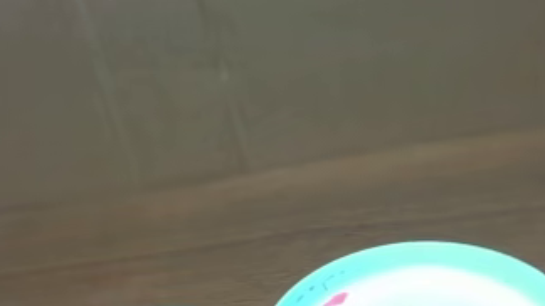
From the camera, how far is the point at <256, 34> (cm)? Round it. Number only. 60
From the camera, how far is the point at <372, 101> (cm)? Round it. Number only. 61
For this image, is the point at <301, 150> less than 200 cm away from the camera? yes
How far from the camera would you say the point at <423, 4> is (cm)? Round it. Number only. 56
